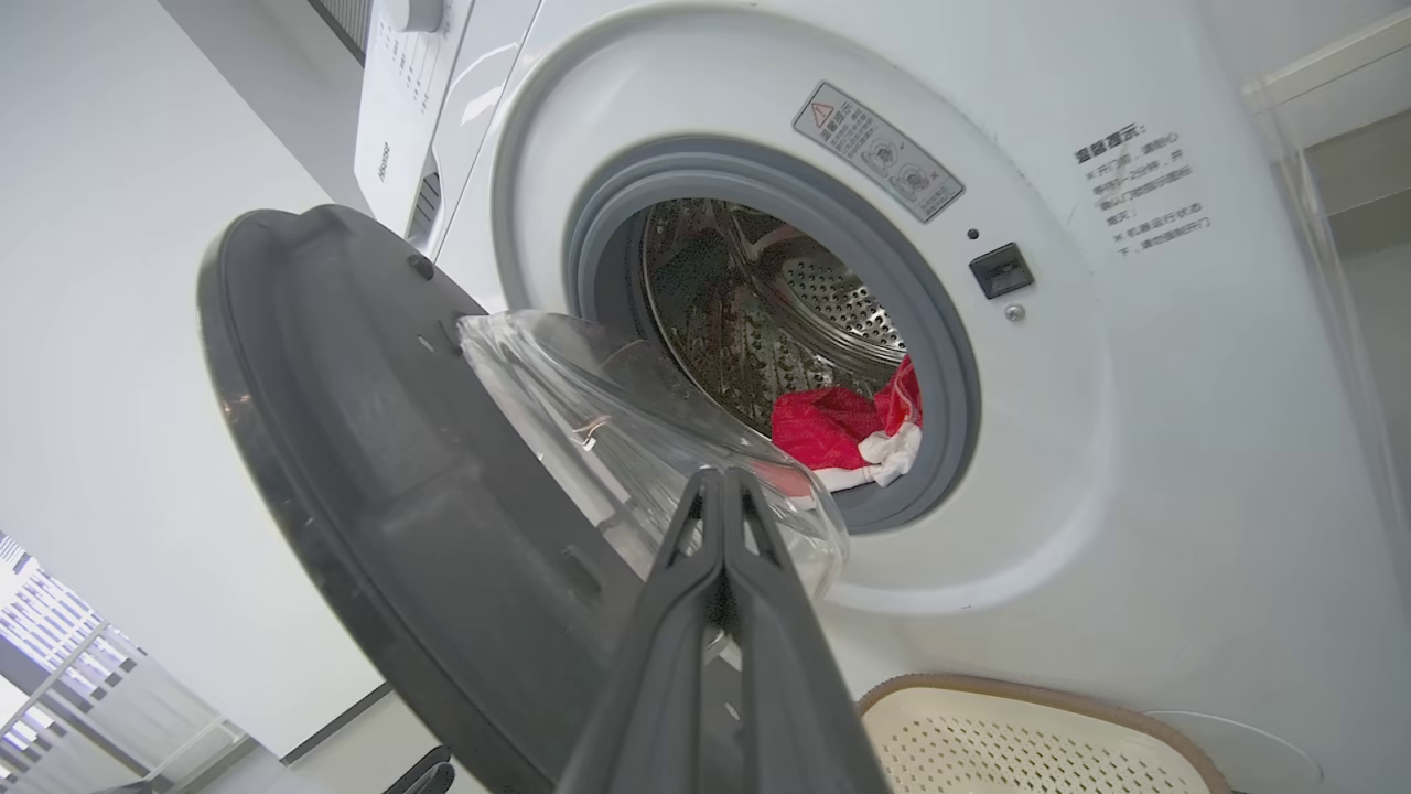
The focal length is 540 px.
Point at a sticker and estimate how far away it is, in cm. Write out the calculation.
Pixel: (835, 119)
Edges: (808, 102), (948, 203)
Size in pixels = √((948 − 808)² + (203 − 102)²) = 173 px
Real size ≈ 8.3 cm
Distance from the camera = focal length × real size / size in pixels = 540 × 8.3 / 173 = 25.9 cm
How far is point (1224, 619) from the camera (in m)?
0.286
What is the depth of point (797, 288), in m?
0.729
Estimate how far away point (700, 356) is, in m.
0.628
